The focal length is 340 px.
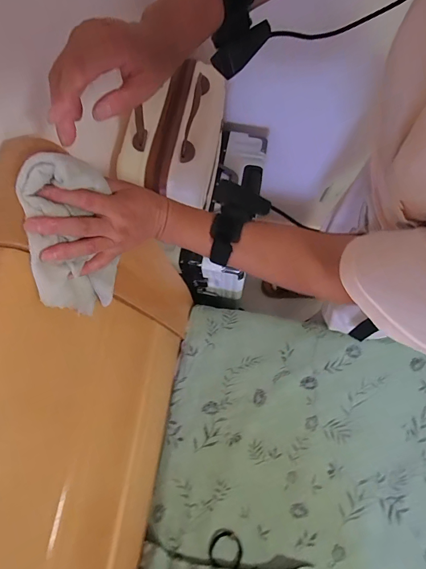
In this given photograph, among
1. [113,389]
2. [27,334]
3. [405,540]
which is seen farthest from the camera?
[405,540]

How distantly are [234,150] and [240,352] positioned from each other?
52.0cm

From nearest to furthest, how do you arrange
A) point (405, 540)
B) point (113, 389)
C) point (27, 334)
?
1. point (27, 334)
2. point (113, 389)
3. point (405, 540)

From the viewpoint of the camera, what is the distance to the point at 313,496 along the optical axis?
2.577 ft

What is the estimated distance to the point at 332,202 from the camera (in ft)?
3.817

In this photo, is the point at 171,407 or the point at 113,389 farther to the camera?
the point at 171,407

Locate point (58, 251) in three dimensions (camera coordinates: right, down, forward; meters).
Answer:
(-0.151, -0.032, 0.336)

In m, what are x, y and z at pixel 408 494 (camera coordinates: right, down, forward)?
(0.443, 0.475, 0.781)

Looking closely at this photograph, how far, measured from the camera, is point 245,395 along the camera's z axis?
2.759 feet

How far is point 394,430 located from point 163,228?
754 mm

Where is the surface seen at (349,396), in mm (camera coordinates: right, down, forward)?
(333, 272, 835)

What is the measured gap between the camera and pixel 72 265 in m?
0.356

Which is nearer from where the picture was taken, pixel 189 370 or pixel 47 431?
pixel 47 431

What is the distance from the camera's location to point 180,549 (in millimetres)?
757

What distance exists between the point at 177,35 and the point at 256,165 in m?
0.591

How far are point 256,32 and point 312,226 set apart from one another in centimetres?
100.5

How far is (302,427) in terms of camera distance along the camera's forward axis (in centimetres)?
82.2

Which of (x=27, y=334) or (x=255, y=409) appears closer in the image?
(x=27, y=334)

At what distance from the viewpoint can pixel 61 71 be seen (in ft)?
0.871

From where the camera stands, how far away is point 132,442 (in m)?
0.587

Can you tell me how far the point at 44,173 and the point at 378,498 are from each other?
0.927 metres

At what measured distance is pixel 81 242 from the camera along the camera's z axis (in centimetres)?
35.3

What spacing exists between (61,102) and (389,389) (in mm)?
883
